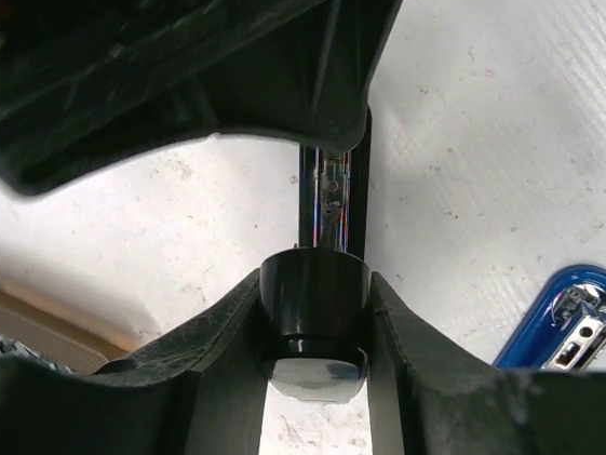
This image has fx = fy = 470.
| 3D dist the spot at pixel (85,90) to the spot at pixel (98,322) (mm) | 314 |
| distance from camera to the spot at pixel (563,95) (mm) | 211 |
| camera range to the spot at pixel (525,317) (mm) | 237 |
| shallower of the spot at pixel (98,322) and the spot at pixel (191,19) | spot at pixel (191,19) |
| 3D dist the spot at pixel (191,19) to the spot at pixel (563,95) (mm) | 192 |
